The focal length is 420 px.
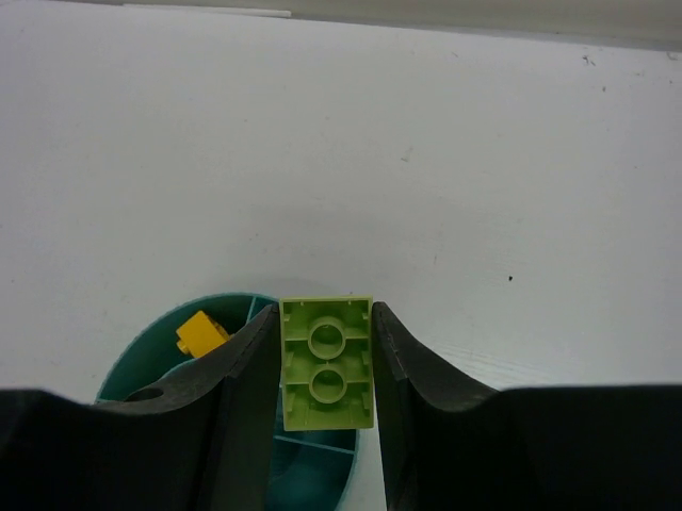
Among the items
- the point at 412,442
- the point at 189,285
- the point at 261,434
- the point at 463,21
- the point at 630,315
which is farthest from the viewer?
the point at 463,21

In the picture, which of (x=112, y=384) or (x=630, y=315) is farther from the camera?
(x=630, y=315)

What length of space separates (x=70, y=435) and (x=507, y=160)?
41.0 cm

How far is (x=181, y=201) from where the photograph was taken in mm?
410

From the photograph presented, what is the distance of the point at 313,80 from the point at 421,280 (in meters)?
0.265

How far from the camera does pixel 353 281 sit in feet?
1.160

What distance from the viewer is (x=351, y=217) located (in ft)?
1.250

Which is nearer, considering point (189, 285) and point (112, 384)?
point (112, 384)

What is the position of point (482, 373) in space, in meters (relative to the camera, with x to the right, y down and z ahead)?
(0.103, 0.085, 0.310)

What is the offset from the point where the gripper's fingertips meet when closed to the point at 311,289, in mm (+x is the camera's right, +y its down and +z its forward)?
(-21, 6, 206)

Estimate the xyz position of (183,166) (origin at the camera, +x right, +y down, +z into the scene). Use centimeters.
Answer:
(-16.3, -9.4, 42.9)

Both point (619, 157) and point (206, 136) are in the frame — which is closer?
point (619, 157)

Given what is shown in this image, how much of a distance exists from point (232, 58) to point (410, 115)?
23.2cm

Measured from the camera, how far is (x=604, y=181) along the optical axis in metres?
0.371

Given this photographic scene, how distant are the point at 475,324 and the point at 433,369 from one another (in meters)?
0.257

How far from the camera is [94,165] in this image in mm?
444

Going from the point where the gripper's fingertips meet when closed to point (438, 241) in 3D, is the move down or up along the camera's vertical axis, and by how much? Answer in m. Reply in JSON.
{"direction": "up", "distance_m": 0.034}

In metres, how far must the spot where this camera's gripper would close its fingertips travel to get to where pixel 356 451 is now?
0.109

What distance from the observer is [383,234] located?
14.58 inches

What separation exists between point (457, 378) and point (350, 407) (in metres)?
0.076

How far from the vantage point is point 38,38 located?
1.827ft

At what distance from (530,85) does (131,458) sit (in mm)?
483

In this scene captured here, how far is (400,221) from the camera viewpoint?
14.73 inches

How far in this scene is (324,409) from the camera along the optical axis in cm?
14.7

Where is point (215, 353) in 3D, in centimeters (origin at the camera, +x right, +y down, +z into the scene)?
(-3.0, 2.2, 9.8)

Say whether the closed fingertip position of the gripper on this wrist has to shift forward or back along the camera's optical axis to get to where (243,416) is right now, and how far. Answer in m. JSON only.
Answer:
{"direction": "back", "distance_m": 0.062}

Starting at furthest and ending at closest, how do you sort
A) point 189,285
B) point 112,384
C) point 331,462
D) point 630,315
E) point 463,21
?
point 463,21 → point 189,285 → point 630,315 → point 331,462 → point 112,384
